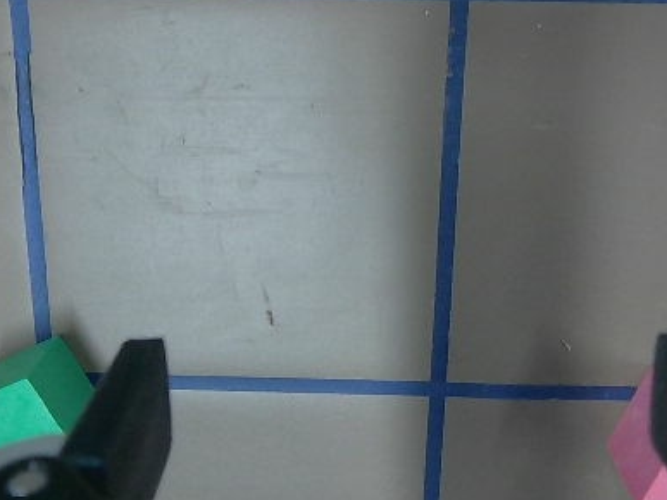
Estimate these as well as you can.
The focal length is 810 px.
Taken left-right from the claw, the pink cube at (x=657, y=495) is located 6 in right.
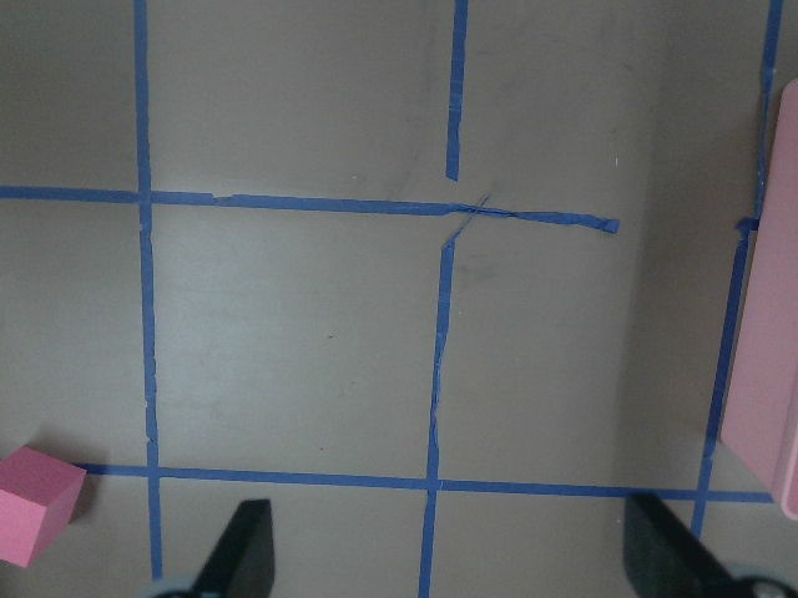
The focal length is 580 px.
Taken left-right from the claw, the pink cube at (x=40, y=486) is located 12 in left.
